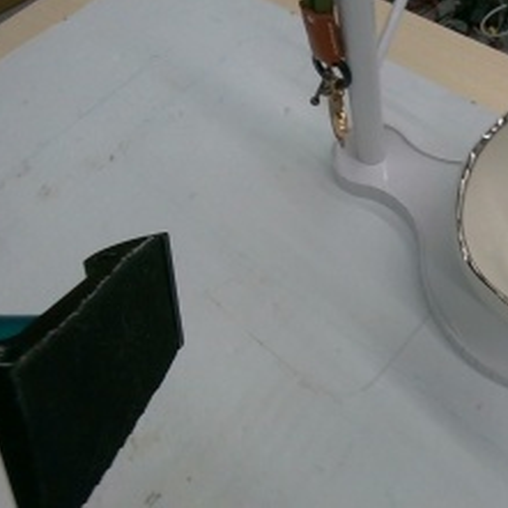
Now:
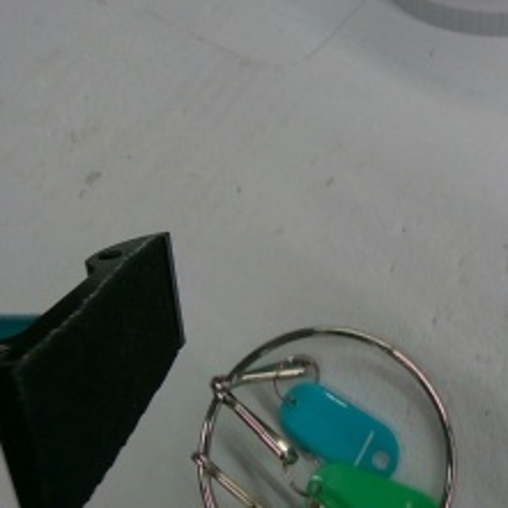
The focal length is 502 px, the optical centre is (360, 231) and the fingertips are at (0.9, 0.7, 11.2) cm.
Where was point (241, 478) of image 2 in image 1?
out of view
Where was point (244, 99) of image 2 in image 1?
[303, 429]
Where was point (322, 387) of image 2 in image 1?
out of view
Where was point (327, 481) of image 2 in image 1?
out of view
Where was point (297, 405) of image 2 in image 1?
out of view
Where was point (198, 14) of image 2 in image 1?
[259, 311]
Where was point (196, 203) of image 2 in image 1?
out of view
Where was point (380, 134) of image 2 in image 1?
[431, 498]
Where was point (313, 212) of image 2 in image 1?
out of view
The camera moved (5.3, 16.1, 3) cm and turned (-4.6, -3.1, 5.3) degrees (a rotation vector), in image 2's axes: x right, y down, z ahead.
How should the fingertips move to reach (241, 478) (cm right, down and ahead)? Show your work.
Match in image 1: out of view, so can't triangulate
Depth ≈ 18.5 cm
Right of the camera = (x - centre x) * depth / focal length = (241 - 360) * 18.5 / 502 = -4.4 cm
Down from the camera = (y - centre y) * depth / focal length = (478 - 231) * 18.5 / 502 = 9.1 cm
From the fingertips = (right, down, depth) - fingertips = (-4.4, 9.1, 18.5) - (0.9, 0.7, 11.2) = (-5.3, 8.4, 7.3) cm
Between the fingers? no
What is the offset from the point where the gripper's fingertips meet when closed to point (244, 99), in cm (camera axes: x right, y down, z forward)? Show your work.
Match in image 1: (303, 429)
Lens distortion: small
Without the rotation = (303, 429) rotated by (4.6, 3.1, -5.3) degrees = (348, 386)
Disparity in y = 386 - 99 = 287 px
Pixels from centre = 386 - 231 = 155 px
Depth = (focal length * move down - pixels from centre * move ahead) / disparity = (502 * 16.1 - 155 * 3) / 287 = (8082.2 - 465) / 287 = 7617.2 / 287 = 26.5 cm
Right of the camera = (x - centre x) * depth / focal length = (244 - 360) * 26.5 / 502 = -6.1 cm
Down from the camera = (y - centre y) * depth / focal length = (99 - 231) * 26.5 / 502 = -7.0 cm
From the fingertips = (right, down, depth) - fingertips = (-6.1, -7.0, 26.5) - (0.9, 0.7, 11.2) = (-7.0, -7.7, 15.3) cm
Between the fingers? no
